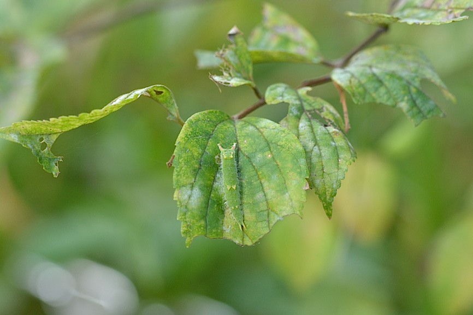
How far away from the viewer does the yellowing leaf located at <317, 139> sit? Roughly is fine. Its depth is about 23 cm.
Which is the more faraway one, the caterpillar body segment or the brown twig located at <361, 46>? The brown twig, I'd say.
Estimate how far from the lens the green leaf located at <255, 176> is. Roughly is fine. The green leaf located at <255, 176> sits about 22 cm away.
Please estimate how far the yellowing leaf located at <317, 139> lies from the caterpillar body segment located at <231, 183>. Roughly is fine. I'd say 3 cm.
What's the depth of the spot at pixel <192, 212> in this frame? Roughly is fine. About 22 cm from the camera.
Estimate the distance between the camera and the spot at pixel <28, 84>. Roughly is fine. Approximately 38 cm.
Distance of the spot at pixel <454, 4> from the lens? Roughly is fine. It's 25 cm away.
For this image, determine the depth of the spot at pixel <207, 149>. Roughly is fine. Estimated at 22 cm.
